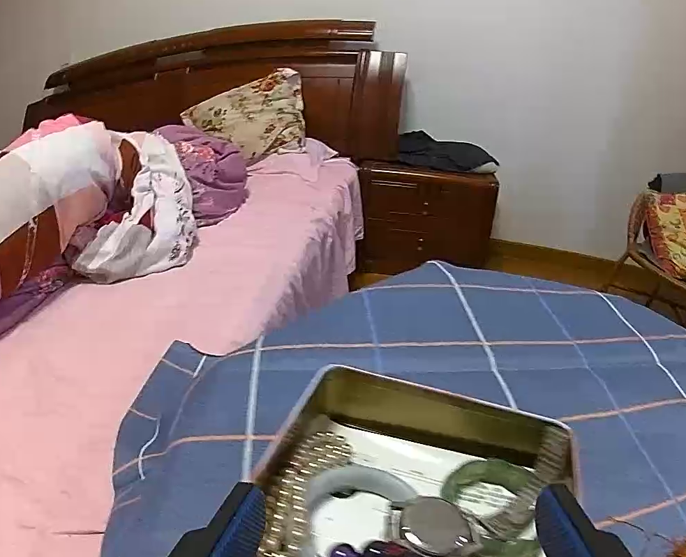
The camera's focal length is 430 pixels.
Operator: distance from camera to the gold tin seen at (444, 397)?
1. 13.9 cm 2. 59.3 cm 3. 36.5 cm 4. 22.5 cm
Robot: 4. 22.5 cm
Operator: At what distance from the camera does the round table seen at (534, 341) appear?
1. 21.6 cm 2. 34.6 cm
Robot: 2. 34.6 cm
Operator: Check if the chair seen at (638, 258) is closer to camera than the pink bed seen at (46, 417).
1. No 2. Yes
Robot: 1. No
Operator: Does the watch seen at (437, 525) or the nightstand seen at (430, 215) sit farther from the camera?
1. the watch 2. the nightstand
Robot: 2. the nightstand
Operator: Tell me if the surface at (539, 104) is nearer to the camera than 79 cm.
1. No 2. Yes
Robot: 1. No
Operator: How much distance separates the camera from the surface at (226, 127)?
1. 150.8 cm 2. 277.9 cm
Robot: 1. 150.8 cm
